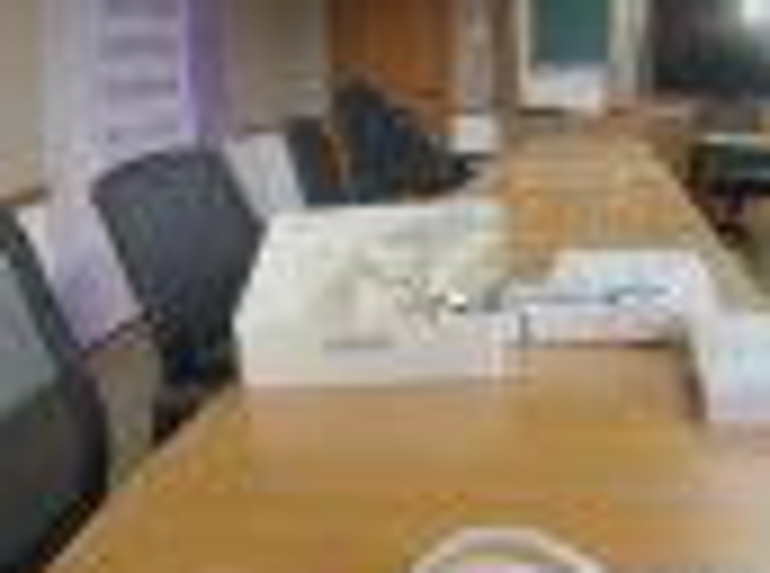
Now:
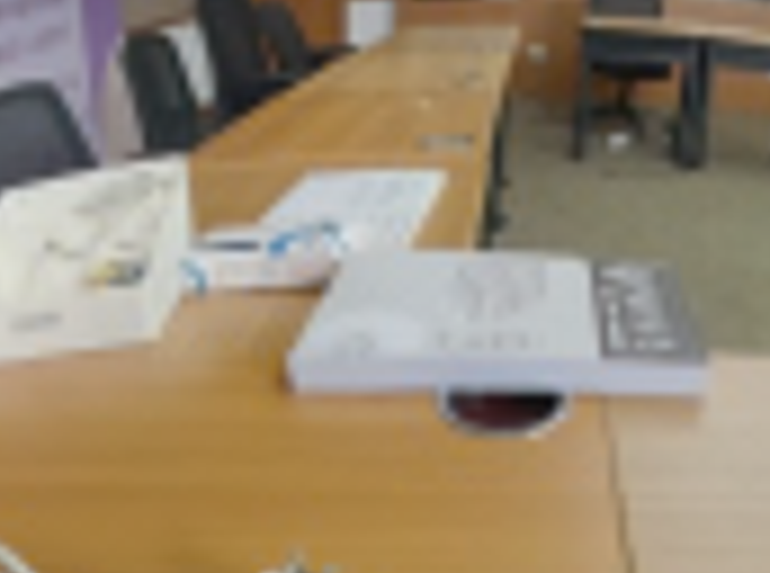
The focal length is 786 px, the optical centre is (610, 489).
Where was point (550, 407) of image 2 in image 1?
out of view
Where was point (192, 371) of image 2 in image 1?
[571, 404]
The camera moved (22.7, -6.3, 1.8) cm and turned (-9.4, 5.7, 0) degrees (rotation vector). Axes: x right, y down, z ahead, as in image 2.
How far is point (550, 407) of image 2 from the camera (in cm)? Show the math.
Match in image 1: out of view, so can't triangulate
Estimated depth: about 50.4 cm
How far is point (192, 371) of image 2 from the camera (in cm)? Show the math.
Match in image 1: (571, 404)
Lens distortion: too large to triangulate
Estimated depth: about 51.8 cm
